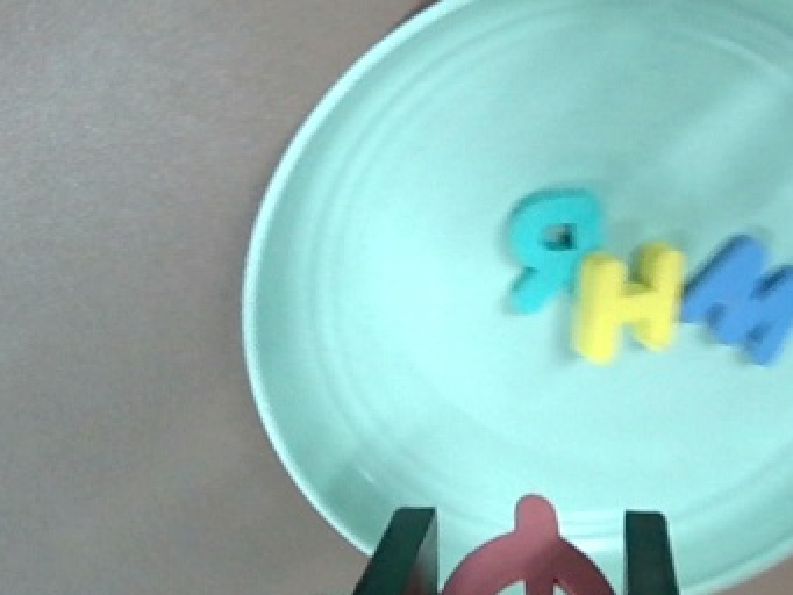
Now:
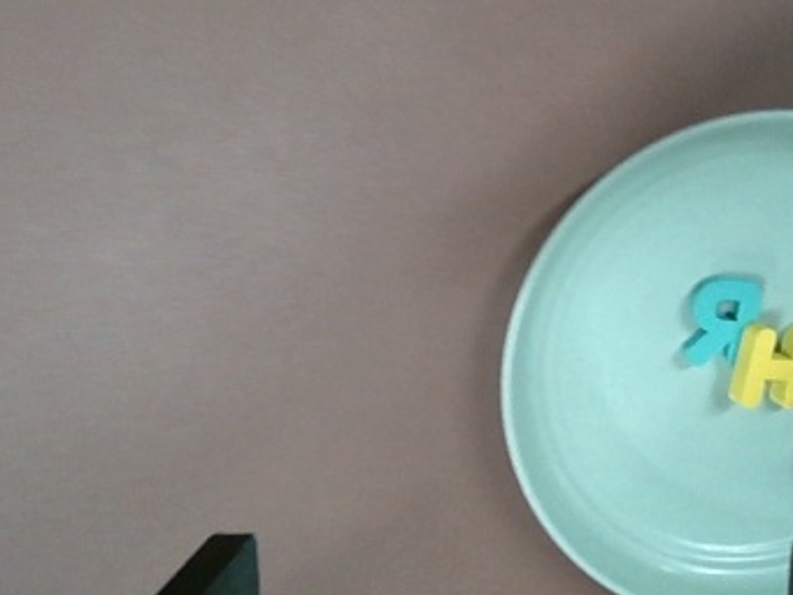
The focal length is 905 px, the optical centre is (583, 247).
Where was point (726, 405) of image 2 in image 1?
[573, 358]
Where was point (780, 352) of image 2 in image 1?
[636, 282]
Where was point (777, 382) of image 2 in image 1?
[637, 322]
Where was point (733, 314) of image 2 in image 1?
[568, 240]
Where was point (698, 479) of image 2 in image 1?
[552, 439]
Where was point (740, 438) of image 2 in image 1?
[600, 384]
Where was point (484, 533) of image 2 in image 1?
[291, 530]
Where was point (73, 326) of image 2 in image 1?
out of view
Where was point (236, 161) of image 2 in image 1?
out of view
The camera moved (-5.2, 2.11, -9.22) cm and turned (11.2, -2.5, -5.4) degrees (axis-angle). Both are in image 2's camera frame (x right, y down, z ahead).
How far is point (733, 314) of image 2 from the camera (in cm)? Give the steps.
Match in image 1: (568, 240)
Lens distortion: small
Corrected for the turn = (568, 240) rotated by (-11.2, 2.5, 5.4) degrees = (600, 419)
Parallax in x = 600 − 733 = -133 px
Pixels from centre = 600 − 583 = 17 px
Depth = (focal length × move right − pixels from centre × move ahead) ÷ parallax = (905 × (-5.2) − 17 × (-9.22)) ÷ (-133) = (-4706 − (-156.74)) ÷ (-133) = -4549.26 ÷ (-133) = 34.2 cm
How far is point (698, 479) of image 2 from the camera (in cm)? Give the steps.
Match in image 1: (552, 439)
Lens distortion: small
Corrected for the turn = (552, 439) rotated by (-11.2, 2.5, 5.4) degrees = (563, 632)
Parallax in y = 632 − 479 = 153 px
Pixels from centre = 632 − 247 = 385 px
Depth = (focal length × move down − pixels from centre × move ahead) ÷ parallax = (905 × 2.11 − 385 × (-9.22)) ÷ 153 = (1909.55 − (-3549.7)) ÷ 153 = 5459.25 ÷ 153 = 35.7 cm
